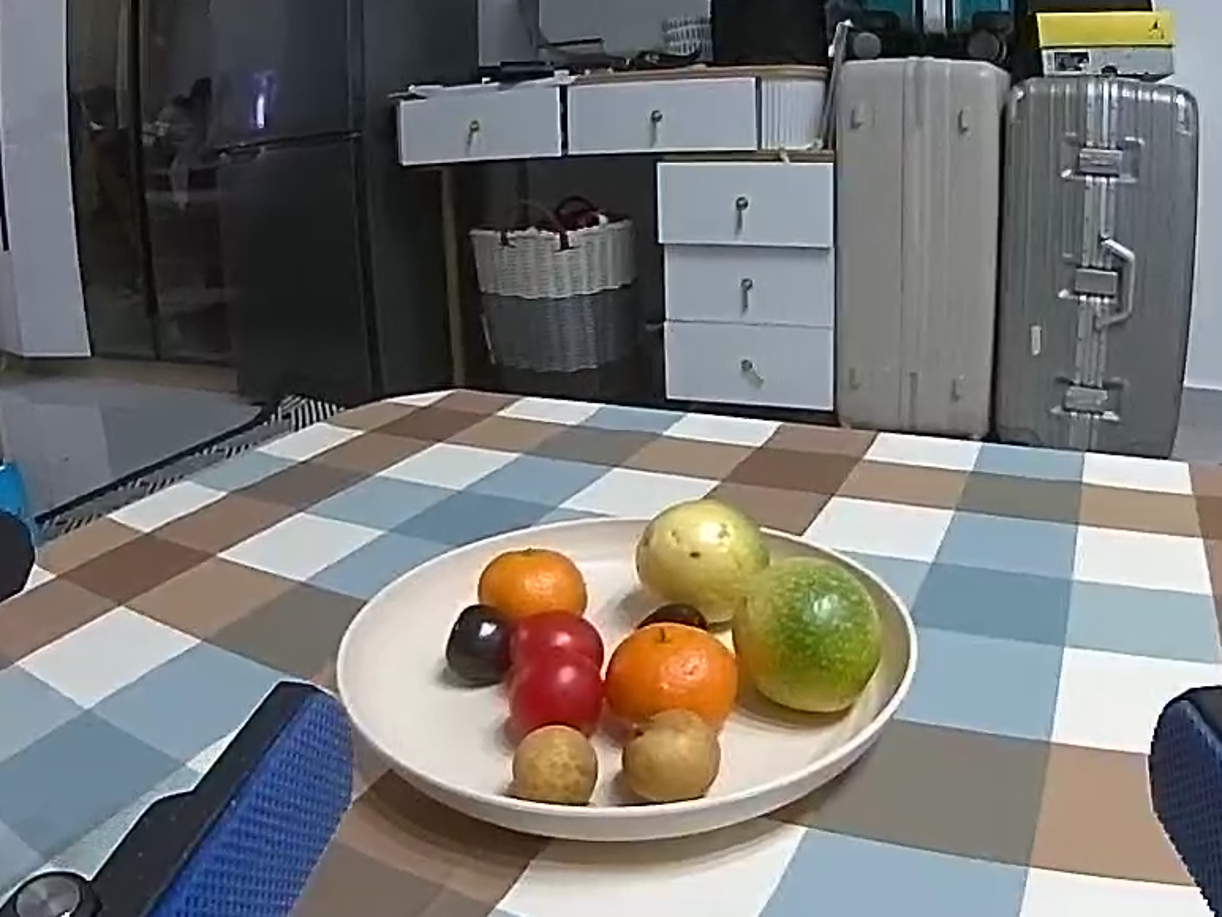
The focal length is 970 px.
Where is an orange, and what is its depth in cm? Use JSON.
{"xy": [667, 661], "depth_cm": 29.5}
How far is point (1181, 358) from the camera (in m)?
1.64
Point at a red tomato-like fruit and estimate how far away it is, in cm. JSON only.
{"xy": [552, 690], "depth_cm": 29.0}
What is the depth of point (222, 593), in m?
0.40
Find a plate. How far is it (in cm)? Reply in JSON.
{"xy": [438, 732], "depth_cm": 30.2}
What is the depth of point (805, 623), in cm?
30.3
